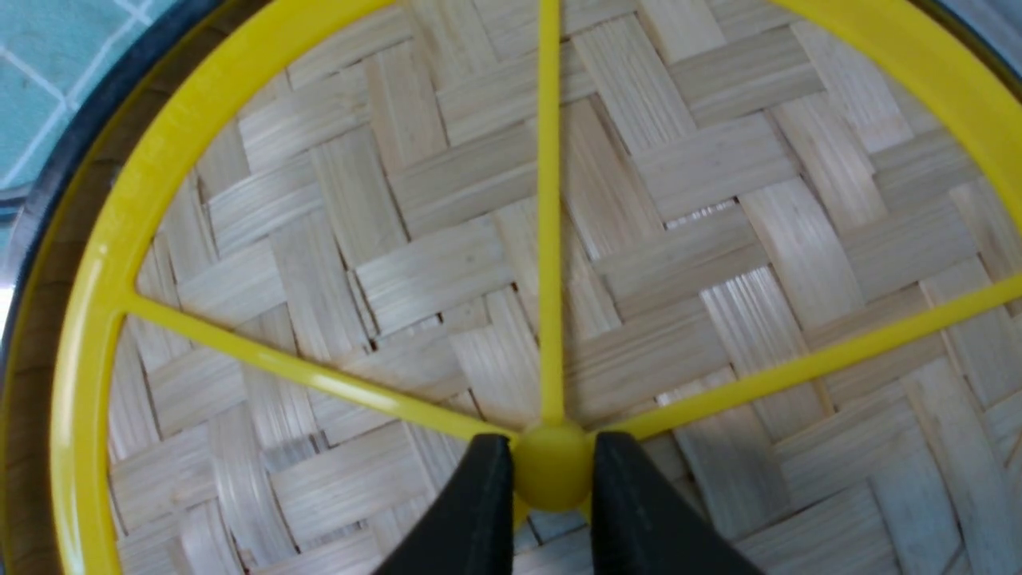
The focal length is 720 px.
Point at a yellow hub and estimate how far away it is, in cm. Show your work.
Position in the image: (555, 446)
Edge pixels: (552, 425), (552, 511)
Span in the image = 511 - 425 = 86 px
Real span ≈ 1.3 cm
Distance = focal length * real span / span in the image = 720 * 1.3 / 86 = 10.9 cm
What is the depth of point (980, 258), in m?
0.125
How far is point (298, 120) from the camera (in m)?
0.141
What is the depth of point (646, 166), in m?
0.127
